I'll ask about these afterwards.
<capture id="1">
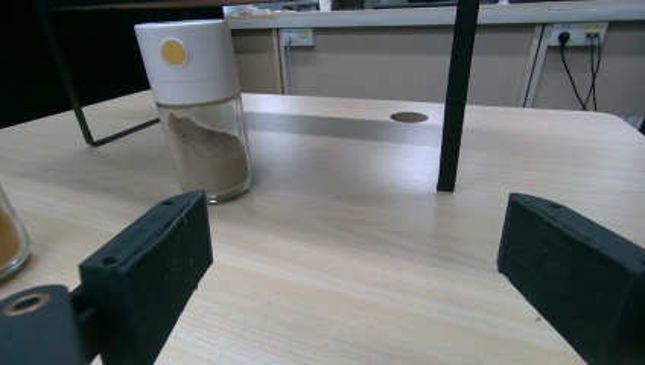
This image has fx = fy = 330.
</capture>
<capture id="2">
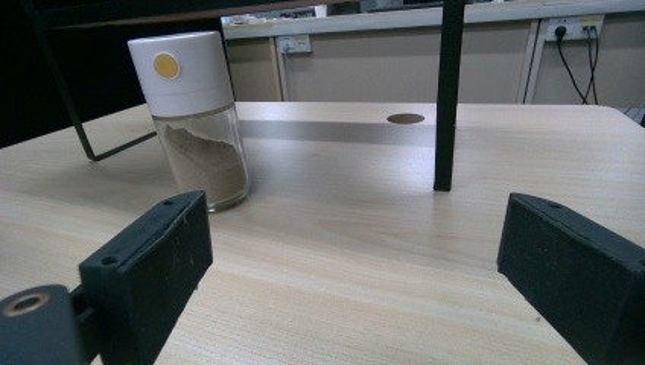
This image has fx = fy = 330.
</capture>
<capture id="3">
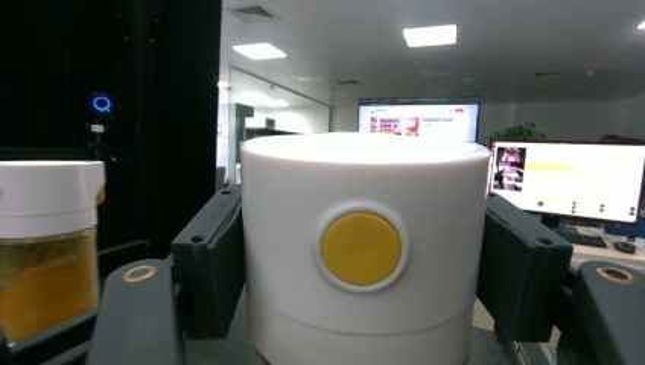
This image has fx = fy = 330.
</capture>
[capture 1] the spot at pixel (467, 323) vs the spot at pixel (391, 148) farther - the spot at pixel (391, 148)
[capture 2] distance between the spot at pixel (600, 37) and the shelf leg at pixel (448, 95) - 122.8 centimetres
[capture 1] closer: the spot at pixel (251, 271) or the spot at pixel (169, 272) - the spot at pixel (169, 272)
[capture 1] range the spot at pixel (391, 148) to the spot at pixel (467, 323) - 29.4 centimetres
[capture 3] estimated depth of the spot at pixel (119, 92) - 123.8 centimetres
